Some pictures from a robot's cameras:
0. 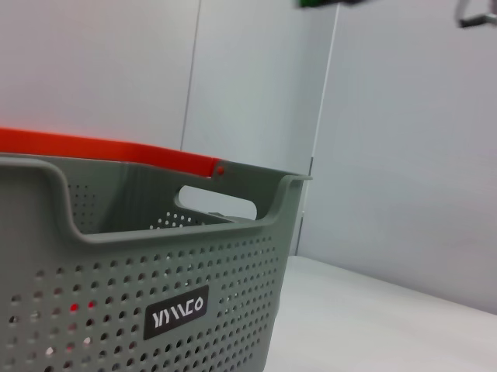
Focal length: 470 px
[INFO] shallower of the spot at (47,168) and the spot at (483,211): the spot at (47,168)
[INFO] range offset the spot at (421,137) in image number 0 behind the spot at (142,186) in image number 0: 12.0 inches
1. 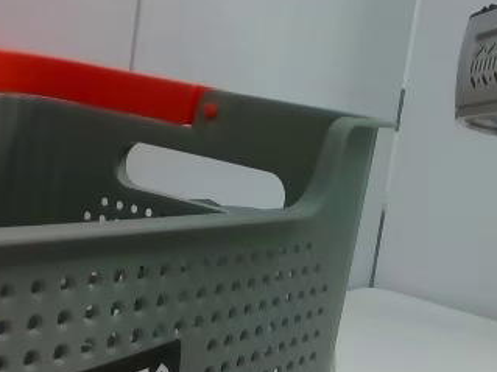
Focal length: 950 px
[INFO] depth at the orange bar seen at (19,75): 21.7 inches
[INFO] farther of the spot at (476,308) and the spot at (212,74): the spot at (476,308)
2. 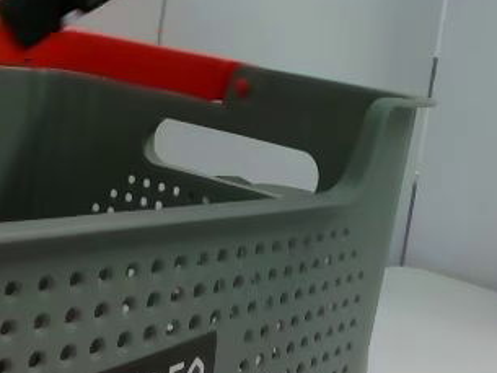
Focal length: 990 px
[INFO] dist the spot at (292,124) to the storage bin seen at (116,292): 8.6 inches
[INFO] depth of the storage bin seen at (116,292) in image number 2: 11.2 inches
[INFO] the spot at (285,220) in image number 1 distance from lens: 13.6 inches
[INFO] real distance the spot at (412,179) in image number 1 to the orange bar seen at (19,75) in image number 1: 20.0 inches
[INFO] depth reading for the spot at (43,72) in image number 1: 21.7 inches
